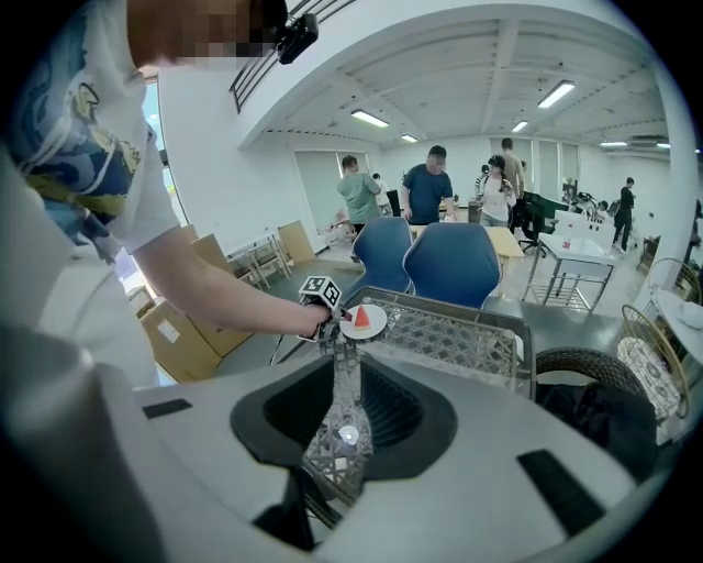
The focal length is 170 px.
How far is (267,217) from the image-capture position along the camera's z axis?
2.858 metres

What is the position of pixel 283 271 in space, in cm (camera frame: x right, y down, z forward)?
(-117.2, -10.5, 273.4)

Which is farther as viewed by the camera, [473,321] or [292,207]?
[292,207]

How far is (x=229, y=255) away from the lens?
6.197ft

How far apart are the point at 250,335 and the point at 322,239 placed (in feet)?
9.689

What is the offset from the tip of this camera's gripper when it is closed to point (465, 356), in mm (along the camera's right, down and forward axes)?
(281, 140, 229)

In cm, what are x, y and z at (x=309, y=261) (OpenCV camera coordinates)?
(-88.5, -33.0, 334.9)

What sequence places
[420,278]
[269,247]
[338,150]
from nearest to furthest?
[420,278] < [269,247] < [338,150]

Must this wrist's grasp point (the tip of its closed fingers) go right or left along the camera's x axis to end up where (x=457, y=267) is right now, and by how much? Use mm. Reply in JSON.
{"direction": "right", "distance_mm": 477}

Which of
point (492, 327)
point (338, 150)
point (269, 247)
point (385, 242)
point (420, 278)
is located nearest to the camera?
point (492, 327)

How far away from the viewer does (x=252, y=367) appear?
1177mm

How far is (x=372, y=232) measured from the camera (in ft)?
3.536

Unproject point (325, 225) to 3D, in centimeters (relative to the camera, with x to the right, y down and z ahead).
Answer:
(-68.5, -132.0, 415.5)

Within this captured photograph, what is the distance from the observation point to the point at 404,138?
3646 mm

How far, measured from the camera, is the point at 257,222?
272.9cm

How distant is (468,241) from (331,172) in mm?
4398

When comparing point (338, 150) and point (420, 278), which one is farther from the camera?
point (338, 150)

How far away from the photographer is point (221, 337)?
126.9 centimetres

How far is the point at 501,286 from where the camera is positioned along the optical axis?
46.21 inches

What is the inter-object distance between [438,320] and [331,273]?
2181 millimetres

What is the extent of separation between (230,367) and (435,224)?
188.2 cm

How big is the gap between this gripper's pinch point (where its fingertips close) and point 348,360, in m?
0.362

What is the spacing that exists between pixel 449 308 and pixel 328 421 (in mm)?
454

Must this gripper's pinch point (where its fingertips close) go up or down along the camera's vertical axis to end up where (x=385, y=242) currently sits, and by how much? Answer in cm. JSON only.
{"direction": "up", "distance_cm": 27.3}

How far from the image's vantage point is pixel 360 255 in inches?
46.15

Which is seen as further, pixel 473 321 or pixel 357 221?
pixel 357 221

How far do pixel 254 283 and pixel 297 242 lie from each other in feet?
4.123
